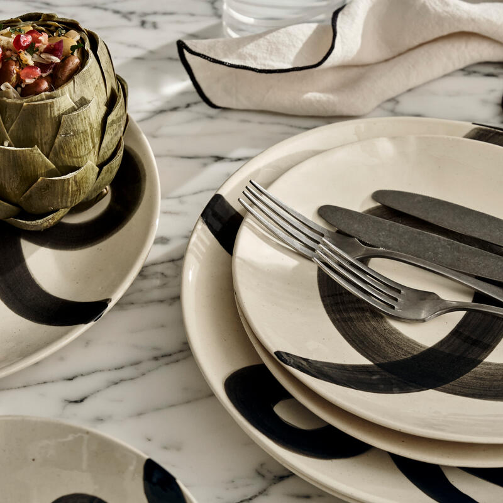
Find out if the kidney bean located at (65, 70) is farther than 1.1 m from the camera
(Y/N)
N

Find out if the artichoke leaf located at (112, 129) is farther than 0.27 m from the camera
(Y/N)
Y

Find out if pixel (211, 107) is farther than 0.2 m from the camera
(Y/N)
Y

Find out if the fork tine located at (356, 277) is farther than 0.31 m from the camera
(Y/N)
Y

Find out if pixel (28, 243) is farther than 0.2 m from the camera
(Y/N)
Y

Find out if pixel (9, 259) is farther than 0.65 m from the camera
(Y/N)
N

